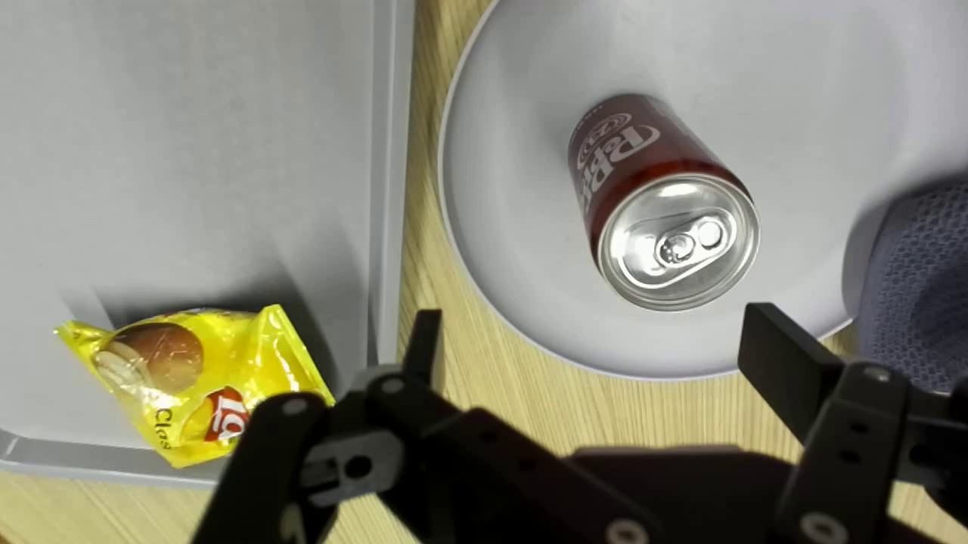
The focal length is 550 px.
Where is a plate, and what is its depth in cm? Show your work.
Position in the image: (811, 85)
Endpoints: (440, 189), (909, 189)
Size in pixels = 909 − 440 = 469 px
True size ≈ 24.4 cm
Distance = focal length × true size / size in pixels = 550 × 24.4 / 469 = 28.6 cm
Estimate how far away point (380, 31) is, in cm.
24.7
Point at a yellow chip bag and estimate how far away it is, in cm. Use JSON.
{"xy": [193, 363], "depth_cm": 30.9}
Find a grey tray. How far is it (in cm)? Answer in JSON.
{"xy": [203, 134], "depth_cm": 27.5}
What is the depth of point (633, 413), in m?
0.378
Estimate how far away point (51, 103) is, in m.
0.267
